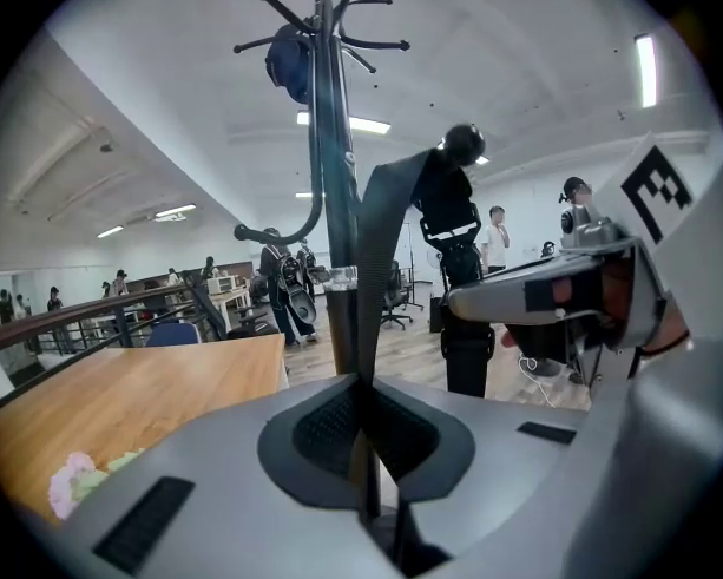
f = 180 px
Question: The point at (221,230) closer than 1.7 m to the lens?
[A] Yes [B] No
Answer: [B]

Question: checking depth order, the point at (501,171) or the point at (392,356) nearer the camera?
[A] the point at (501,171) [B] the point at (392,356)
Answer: [B]

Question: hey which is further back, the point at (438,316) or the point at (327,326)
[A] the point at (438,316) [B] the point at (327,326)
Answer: [B]

